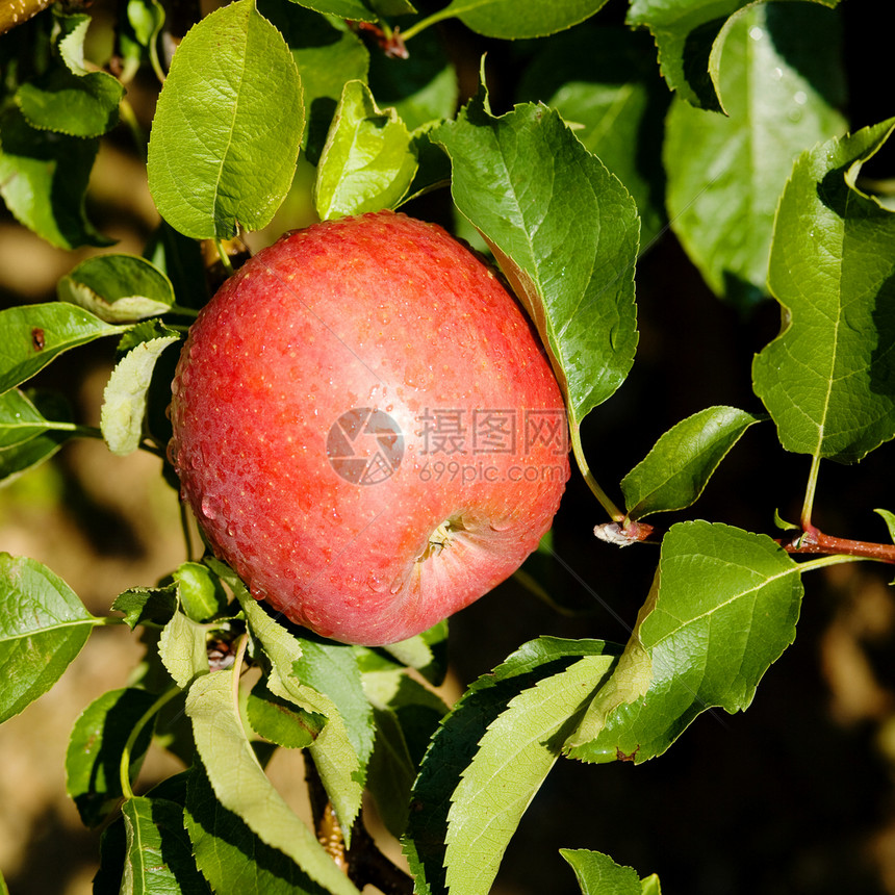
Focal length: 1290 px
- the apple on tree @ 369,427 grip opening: 0.077 m
